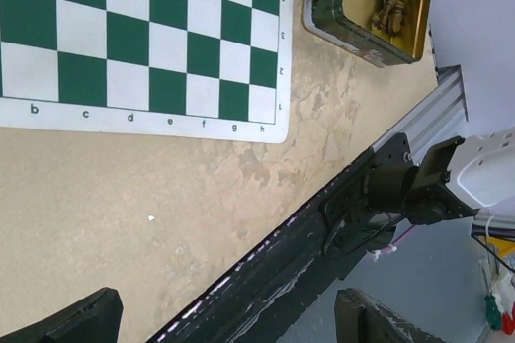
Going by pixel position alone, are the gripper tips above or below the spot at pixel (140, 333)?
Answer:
Above.
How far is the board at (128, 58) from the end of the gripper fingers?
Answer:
27.4 centimetres.
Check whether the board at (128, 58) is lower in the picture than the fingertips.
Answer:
No.
